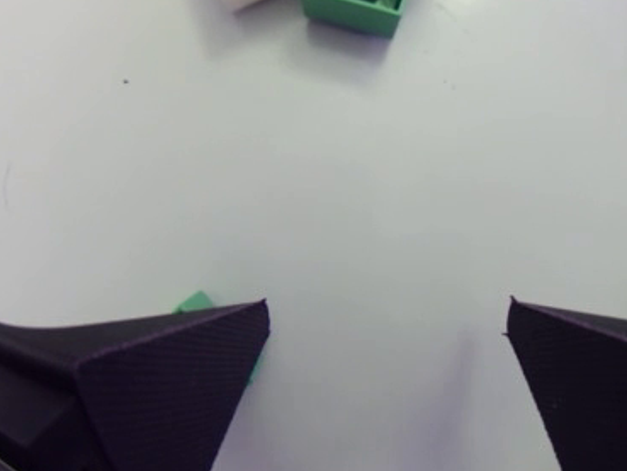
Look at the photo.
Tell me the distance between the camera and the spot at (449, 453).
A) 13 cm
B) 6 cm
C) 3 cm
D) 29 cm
A)
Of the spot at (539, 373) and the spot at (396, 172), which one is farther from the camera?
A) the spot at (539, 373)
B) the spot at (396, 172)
B)
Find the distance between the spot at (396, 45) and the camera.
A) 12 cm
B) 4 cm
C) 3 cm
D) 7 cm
A)
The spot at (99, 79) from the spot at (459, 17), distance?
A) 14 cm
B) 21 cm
A)
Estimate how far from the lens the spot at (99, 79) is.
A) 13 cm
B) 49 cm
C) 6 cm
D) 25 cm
A)
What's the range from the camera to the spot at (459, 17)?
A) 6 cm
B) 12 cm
B)
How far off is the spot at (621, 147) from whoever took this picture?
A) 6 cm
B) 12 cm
B)
